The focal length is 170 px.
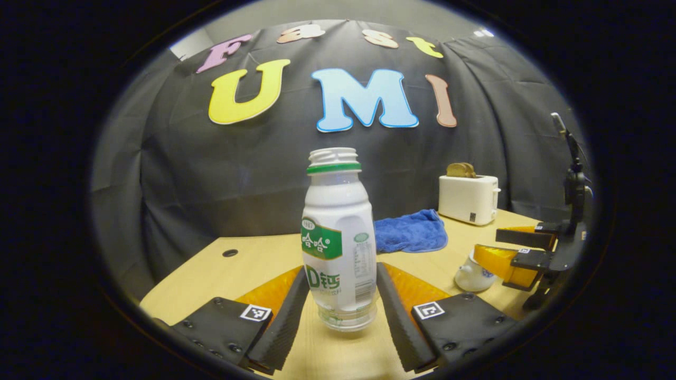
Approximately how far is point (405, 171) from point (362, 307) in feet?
1.872

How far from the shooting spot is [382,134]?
0.565m

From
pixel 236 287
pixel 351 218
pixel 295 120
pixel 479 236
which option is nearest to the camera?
pixel 351 218

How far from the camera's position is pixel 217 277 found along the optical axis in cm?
28.7

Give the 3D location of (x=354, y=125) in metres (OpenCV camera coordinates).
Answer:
(0.044, -0.264, 0.546)

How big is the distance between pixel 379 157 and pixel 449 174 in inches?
10.82

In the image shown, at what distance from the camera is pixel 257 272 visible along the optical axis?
1.115ft

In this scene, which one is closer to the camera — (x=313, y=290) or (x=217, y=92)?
(x=313, y=290)

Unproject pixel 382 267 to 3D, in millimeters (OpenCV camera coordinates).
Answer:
(34, 70, 128)

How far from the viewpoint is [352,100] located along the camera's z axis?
530 millimetres

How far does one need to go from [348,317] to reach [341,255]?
7.6 cm

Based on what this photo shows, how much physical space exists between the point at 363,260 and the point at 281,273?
0.327 meters

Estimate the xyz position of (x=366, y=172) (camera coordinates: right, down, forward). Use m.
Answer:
(0.085, -0.080, 0.576)

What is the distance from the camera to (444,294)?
0.075 metres

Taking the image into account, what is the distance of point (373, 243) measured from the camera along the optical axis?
108mm

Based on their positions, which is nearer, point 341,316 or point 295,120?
point 341,316

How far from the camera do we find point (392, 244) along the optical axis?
1.323 ft

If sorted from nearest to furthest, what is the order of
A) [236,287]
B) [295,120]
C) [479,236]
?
[236,287] → [479,236] → [295,120]

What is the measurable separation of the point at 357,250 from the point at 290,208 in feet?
1.634

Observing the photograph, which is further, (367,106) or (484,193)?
(367,106)

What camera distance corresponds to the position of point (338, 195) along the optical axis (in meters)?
0.097

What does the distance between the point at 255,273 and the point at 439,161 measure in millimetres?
764

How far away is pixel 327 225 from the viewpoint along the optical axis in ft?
0.310
